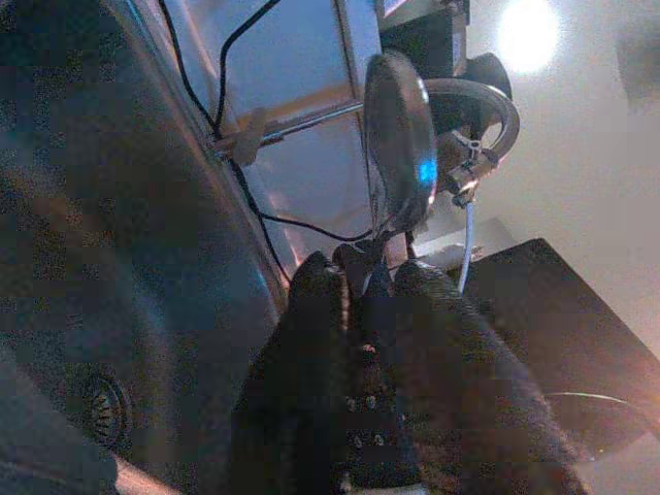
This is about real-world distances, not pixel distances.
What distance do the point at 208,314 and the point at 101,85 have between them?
308 millimetres

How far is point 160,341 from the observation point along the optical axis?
551 mm

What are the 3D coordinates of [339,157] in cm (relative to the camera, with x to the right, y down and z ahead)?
(0.9, -13.0, 60.5)

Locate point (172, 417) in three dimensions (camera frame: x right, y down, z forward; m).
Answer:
(-0.197, 0.209, 0.511)

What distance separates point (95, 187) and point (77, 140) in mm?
54

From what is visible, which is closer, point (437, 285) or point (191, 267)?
point (437, 285)

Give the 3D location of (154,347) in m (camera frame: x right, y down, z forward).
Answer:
(-0.234, 0.130, 0.544)

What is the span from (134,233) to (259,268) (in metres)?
0.165

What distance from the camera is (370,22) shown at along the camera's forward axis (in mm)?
469

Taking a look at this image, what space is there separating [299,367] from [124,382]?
50.4 cm

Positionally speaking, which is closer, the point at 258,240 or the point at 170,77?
the point at 170,77

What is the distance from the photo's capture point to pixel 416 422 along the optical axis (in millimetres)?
64

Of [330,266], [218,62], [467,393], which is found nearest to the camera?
[467,393]

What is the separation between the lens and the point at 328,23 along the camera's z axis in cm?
46.7

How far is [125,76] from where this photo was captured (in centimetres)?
37.5

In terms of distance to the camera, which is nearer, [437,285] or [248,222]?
[437,285]

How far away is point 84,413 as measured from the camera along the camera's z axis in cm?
42.0

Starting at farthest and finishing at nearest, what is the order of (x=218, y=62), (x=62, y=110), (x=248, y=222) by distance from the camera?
(x=248, y=222) > (x=218, y=62) > (x=62, y=110)

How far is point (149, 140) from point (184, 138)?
0.035 metres

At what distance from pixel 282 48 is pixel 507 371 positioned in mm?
489

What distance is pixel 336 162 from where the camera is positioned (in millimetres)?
610

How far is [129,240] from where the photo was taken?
0.492 m

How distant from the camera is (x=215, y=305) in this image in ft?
1.859
